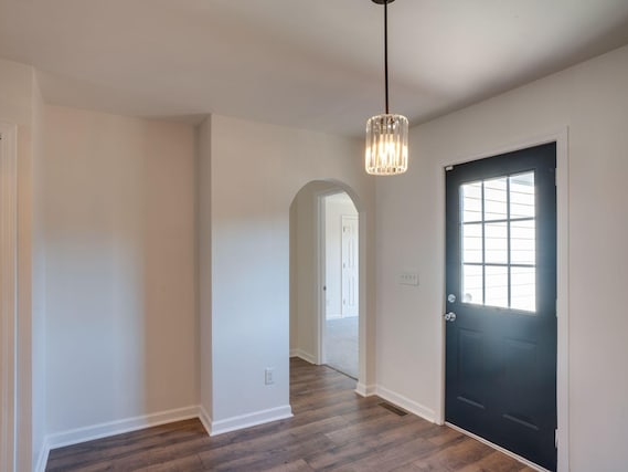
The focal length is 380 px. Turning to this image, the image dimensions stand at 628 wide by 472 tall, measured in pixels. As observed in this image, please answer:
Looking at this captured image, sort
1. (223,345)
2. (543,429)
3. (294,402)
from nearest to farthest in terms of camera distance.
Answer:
1. (543,429)
2. (223,345)
3. (294,402)

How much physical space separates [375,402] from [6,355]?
283cm

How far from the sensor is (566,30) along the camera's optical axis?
1.88 metres

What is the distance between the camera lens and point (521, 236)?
2.55 m

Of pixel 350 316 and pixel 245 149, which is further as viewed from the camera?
pixel 350 316

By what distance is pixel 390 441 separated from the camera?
9.21 ft

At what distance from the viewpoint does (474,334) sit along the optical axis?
285cm

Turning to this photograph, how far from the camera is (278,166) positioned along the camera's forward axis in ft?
10.6

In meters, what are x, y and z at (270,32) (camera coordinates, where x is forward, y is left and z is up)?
(1.86, 0.21, 1.00)

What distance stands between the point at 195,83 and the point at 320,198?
2490mm

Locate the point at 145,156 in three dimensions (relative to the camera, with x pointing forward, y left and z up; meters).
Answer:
(3.02, 1.36, 0.64)

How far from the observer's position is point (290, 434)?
114 inches

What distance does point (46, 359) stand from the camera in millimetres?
2649

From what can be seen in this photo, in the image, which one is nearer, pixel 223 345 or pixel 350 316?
pixel 223 345

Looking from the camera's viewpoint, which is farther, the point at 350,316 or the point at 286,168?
the point at 350,316

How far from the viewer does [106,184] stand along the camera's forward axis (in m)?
2.87

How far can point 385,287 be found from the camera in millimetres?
3604

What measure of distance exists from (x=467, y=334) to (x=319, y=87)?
2103 millimetres

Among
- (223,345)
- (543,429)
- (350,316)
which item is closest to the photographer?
(543,429)

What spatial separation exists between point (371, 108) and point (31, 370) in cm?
280

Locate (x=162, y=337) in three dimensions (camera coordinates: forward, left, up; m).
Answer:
(3.07, 1.24, -0.83)

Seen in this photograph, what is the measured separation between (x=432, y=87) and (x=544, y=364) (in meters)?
1.92

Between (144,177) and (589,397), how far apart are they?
3.36 m
